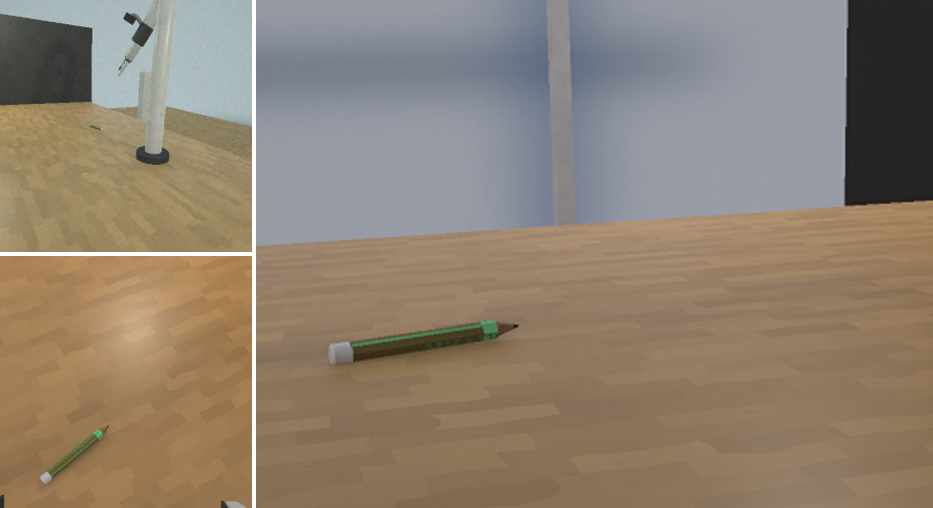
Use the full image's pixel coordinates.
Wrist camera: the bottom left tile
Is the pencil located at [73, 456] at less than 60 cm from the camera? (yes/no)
yes
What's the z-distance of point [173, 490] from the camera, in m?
0.386 m
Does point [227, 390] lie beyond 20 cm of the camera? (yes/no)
yes
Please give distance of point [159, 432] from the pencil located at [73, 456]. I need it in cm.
11.3 cm
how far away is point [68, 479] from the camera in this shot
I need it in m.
0.374 m
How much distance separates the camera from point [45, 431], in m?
0.395 m
